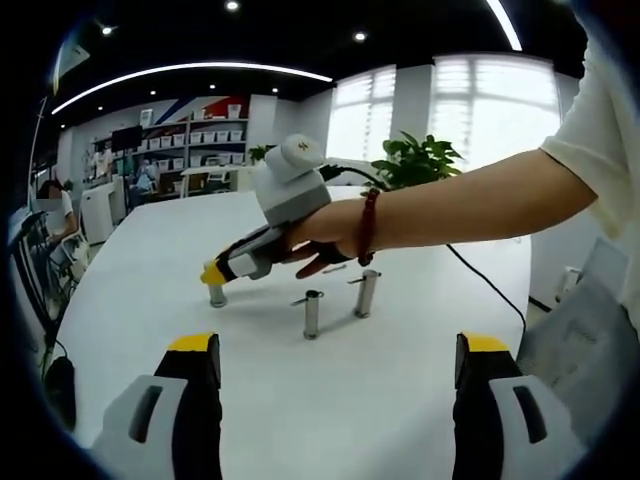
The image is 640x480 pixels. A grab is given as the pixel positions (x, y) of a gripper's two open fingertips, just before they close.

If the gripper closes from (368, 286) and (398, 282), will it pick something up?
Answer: No

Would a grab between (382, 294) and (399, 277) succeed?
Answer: No

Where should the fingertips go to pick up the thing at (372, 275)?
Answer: [[350, 289], [381, 296]]

